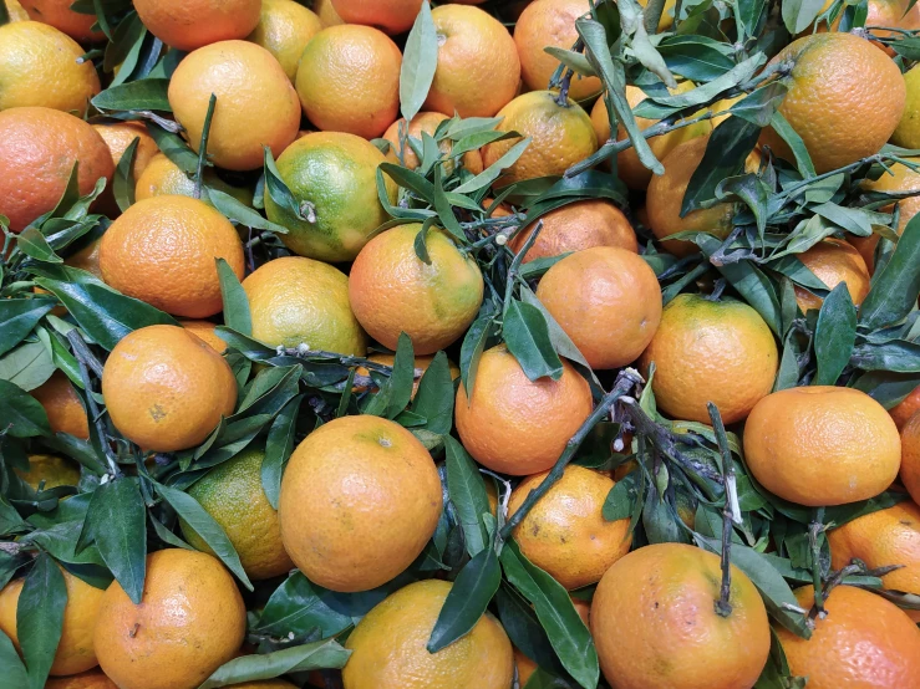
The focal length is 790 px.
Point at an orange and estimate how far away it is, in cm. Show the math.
Pixel: (361, 508)
Edge pixels: (326, 587), (390, 420)
Apparent size = √((390 - 326)² + (587 - 420)²) = 179 px
Real size ≈ 6.9 cm
Depth = focal length · real size / apparent size = 790 · 6.9 / 179 = 30.5 cm
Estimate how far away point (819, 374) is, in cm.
36.4
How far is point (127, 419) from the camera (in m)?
0.316
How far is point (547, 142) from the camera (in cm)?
40.2
